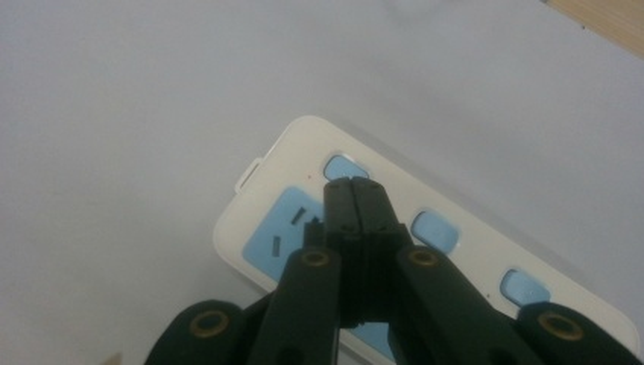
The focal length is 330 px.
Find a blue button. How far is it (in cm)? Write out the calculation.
Location: (435, 231)
Edge pixels: (416, 219), (454, 244)
Span in the image = sqrt((454 - 416)^2 + (244 - 219)^2) = 45 px
Real span: about 1.8 cm
Depth = focal length * real span / span in the image = 330 * 1.8 / 45 = 13.2 cm
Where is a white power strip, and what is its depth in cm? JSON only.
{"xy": [316, 155], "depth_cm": 13.9}
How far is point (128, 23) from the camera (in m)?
0.177
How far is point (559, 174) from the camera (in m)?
0.176
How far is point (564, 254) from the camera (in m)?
0.167
